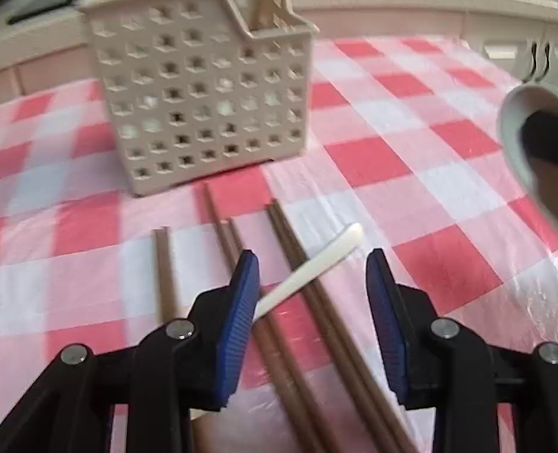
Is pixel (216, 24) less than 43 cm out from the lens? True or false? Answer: true
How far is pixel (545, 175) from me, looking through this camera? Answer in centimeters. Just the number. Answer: 11.1
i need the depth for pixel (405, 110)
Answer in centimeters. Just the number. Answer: 34.4
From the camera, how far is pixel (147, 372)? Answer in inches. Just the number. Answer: 2.8
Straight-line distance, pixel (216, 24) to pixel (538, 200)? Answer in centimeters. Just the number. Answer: 19.2
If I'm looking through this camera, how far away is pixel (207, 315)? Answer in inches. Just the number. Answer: 3.7
